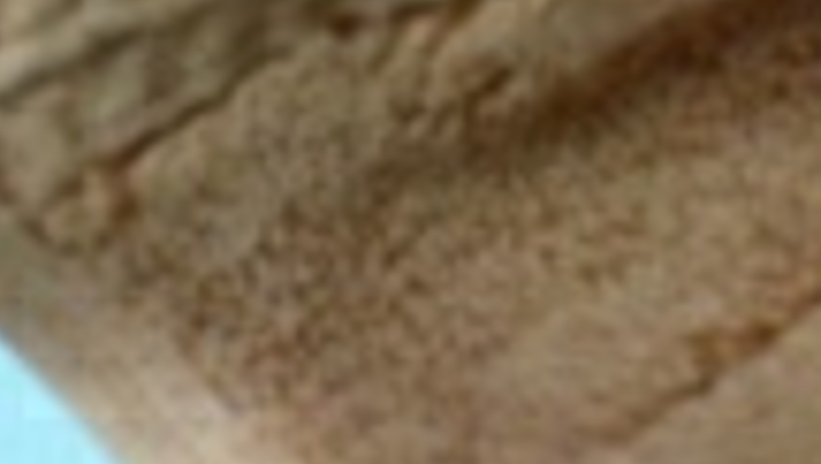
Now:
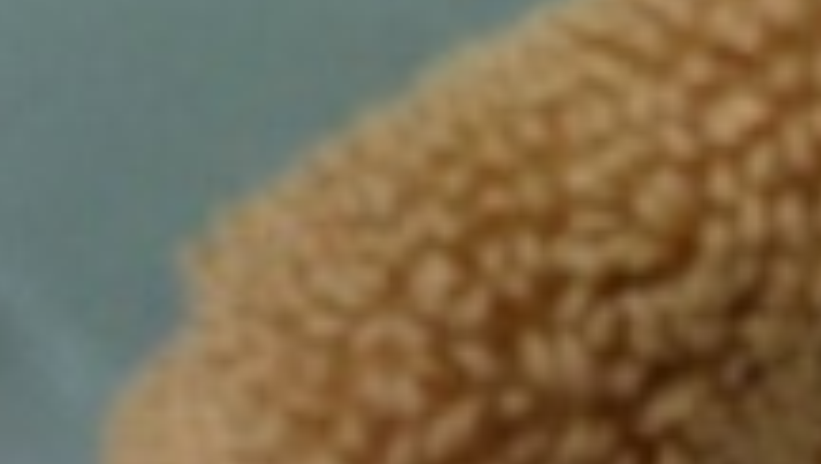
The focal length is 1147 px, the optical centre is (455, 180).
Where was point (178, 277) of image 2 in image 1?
out of view
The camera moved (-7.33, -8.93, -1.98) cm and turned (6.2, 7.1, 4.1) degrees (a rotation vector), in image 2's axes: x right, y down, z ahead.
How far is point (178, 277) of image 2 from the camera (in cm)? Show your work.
In image 1: out of view, so can't triangulate
Estimated depth ≈ 6.0 cm
